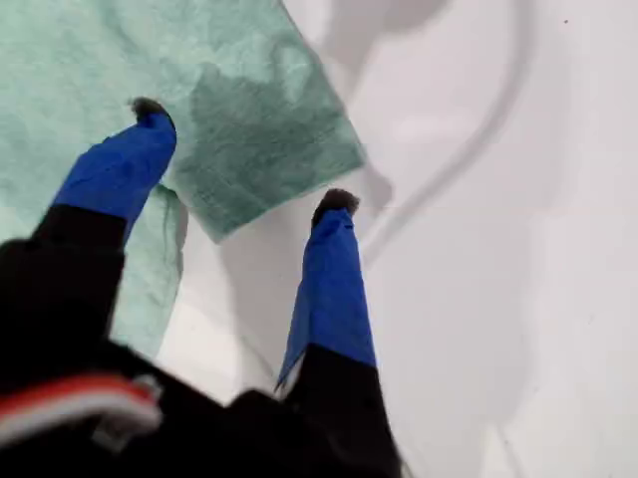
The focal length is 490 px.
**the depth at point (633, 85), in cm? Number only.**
19.5

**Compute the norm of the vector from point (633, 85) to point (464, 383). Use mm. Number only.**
160

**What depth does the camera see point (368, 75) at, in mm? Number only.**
220

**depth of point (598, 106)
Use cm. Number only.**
20.1

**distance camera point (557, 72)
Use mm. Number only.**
200

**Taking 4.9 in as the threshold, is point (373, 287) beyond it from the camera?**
Yes.

